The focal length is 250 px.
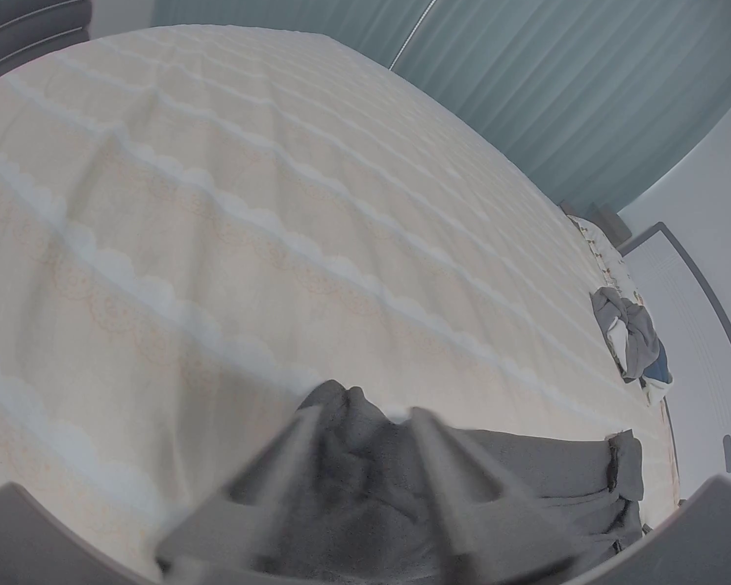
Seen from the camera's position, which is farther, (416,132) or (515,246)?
(416,132)

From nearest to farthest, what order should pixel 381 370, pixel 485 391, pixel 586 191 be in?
pixel 381 370, pixel 485 391, pixel 586 191

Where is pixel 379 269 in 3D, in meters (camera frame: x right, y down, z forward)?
(0.010, -0.017, 0.183)

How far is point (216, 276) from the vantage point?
0.12 metres

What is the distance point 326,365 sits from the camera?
0.13m

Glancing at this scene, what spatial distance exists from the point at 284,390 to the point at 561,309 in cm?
42.4

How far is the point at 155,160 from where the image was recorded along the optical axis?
12.8 cm

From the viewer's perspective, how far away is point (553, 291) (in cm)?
36.1

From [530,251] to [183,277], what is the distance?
47.8 cm

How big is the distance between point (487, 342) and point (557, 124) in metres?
1.55

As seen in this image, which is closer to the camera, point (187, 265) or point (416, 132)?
point (187, 265)

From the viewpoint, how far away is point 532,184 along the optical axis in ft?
3.12

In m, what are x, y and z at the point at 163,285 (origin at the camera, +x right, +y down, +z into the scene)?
(-0.098, -0.003, 0.103)

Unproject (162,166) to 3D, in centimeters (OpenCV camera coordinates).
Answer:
(-13.6, -8.3, 12.9)

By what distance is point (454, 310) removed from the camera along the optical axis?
0.668 feet

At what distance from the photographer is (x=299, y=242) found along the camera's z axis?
15.9cm

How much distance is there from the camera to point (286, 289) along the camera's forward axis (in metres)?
0.14

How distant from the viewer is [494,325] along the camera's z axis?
22.2cm

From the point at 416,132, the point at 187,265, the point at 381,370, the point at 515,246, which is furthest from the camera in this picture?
the point at 416,132

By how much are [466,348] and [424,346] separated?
44mm

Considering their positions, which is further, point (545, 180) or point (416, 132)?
point (545, 180)

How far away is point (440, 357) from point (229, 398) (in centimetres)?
13.3

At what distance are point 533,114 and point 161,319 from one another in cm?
164.1
